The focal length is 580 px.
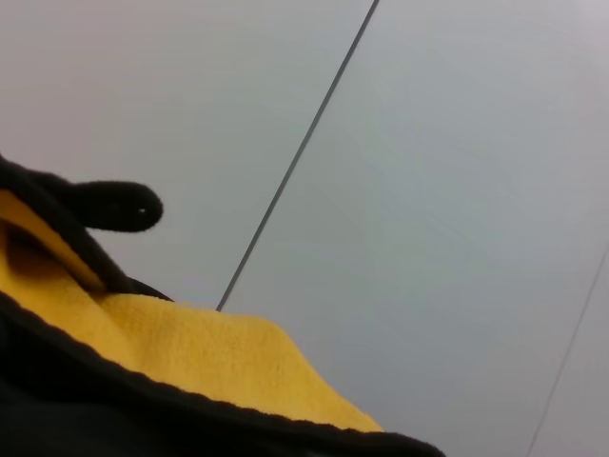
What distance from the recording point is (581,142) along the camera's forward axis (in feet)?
1.90

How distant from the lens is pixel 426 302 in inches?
20.12

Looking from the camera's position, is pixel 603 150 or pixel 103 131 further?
pixel 603 150

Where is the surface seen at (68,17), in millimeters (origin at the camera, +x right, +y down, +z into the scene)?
(-136, -127, 347)

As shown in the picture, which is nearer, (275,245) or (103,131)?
(103,131)

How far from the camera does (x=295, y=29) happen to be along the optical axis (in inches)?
16.48

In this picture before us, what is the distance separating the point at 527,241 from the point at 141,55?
39.3 centimetres

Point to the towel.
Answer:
[190, 348]

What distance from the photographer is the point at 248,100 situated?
16.03 inches

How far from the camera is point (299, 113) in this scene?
0.43 metres

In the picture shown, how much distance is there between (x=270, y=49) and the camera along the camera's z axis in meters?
0.41

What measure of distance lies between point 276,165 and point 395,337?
0.617ft

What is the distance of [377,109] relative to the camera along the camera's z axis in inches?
18.20

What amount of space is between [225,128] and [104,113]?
0.08 m

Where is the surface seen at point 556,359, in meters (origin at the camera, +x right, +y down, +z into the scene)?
(0.267, 0.133, 0.606)

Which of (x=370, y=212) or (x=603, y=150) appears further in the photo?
(x=603, y=150)

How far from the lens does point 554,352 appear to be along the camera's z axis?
23.78 inches

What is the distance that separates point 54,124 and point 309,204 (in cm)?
18.6
